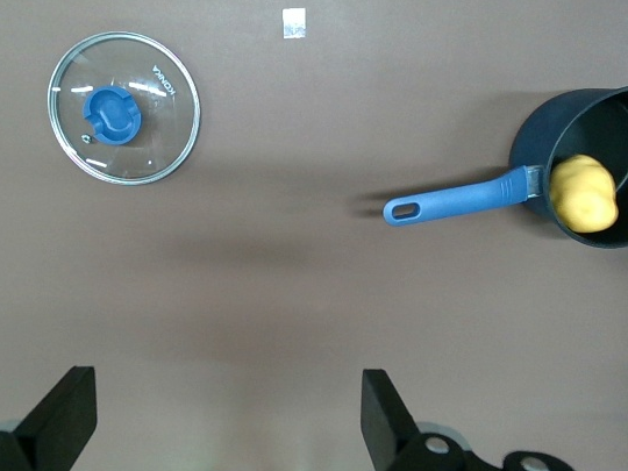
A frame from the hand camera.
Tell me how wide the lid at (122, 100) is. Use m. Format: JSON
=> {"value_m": 0.170}
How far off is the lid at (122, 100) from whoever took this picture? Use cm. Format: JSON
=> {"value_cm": 46.5}
